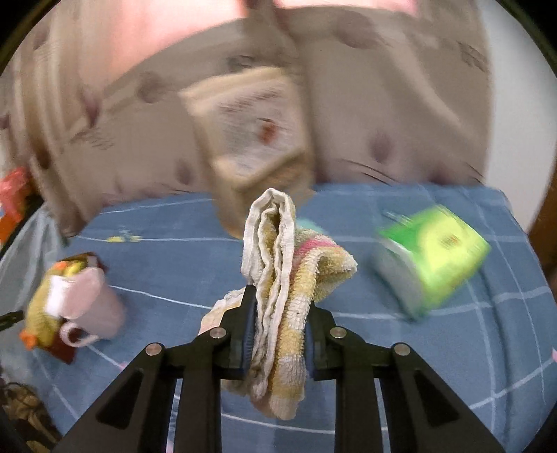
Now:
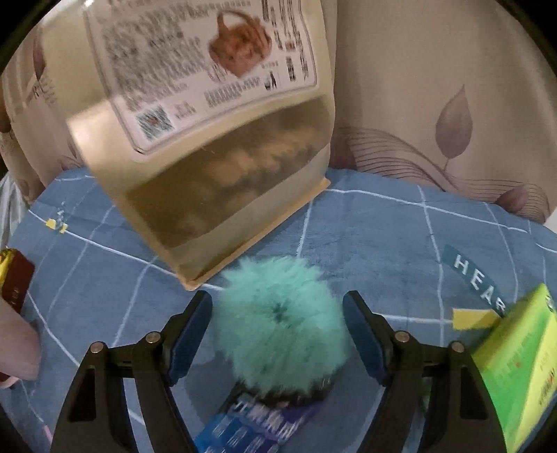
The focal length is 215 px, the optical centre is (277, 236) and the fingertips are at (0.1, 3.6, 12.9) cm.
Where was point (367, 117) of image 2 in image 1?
[327, 152]
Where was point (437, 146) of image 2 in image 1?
[373, 158]
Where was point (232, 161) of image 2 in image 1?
[269, 181]
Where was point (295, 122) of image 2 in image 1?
[294, 163]
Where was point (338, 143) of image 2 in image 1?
[316, 169]
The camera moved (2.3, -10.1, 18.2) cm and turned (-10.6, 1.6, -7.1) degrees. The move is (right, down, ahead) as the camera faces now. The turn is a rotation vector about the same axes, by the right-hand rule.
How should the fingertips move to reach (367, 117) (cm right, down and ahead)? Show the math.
In image 1: (327, 152)
Lens distortion: too large to triangulate
Estimated depth ~ 19.1 cm
Right of the camera ~ 9.7 cm
Down from the camera ~ -12.8 cm
From the fingertips = (right, down, depth) - fingertips = (9.7, -12.8, 19.1) - (0.1, 3.6, 12.9) = (9.6, -16.4, 6.2) cm
Between the fingers? no
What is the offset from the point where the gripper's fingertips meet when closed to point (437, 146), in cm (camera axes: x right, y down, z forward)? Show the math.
In image 1: (373, 158)
Lens distortion: too large to triangulate
Estimated depth ~ 19.2 cm
Right of the camera ~ 19.7 cm
Down from the camera ~ -11.0 cm
From the fingertips = (right, down, depth) - fingertips = (19.7, -11.0, 19.2) - (0.1, 3.6, 12.9) = (19.6, -14.6, 6.3) cm
Between the fingers? no
